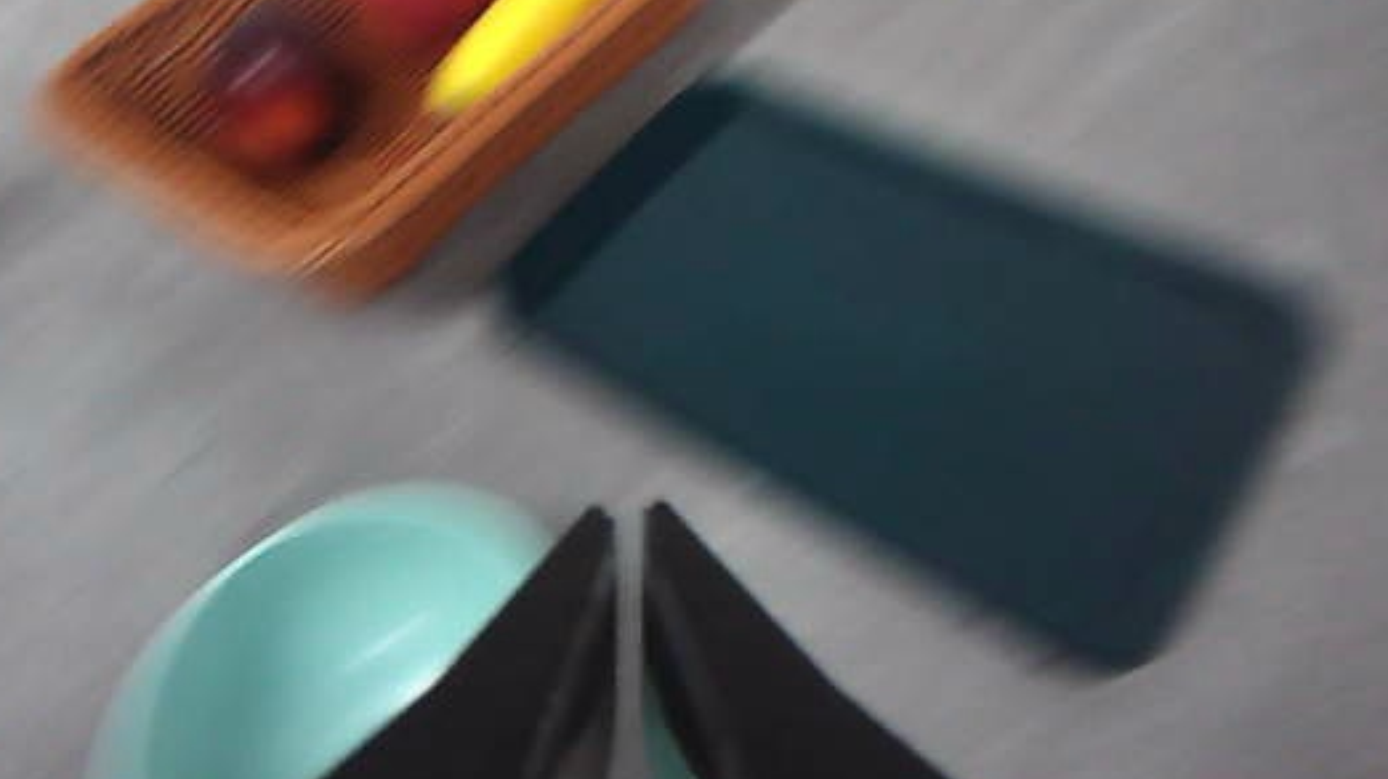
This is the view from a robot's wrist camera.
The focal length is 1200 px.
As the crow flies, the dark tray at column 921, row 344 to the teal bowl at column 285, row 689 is 238 millimeters.
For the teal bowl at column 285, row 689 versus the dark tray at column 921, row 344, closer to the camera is the teal bowl.
